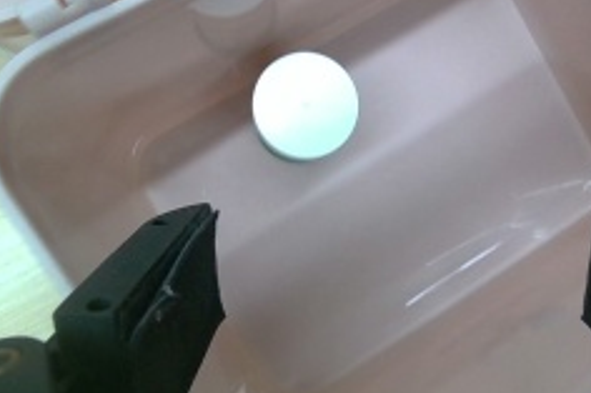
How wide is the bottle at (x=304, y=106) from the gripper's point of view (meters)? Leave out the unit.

0.040

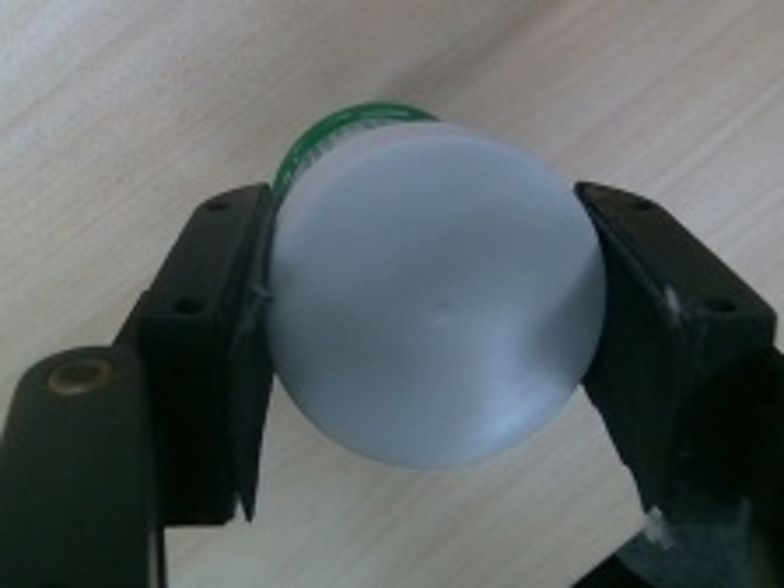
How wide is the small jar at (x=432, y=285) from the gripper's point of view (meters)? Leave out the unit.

0.039

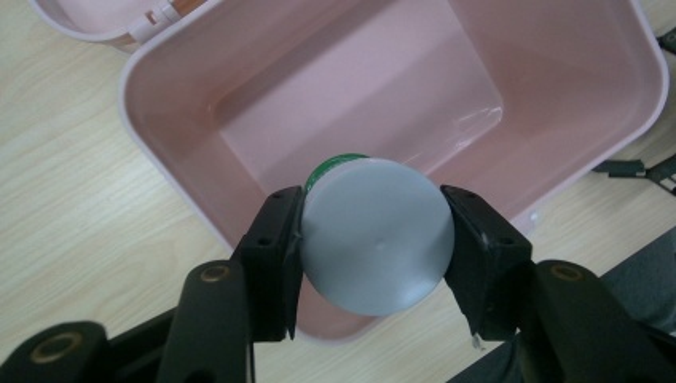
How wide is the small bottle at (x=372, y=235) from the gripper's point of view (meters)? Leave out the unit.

0.040

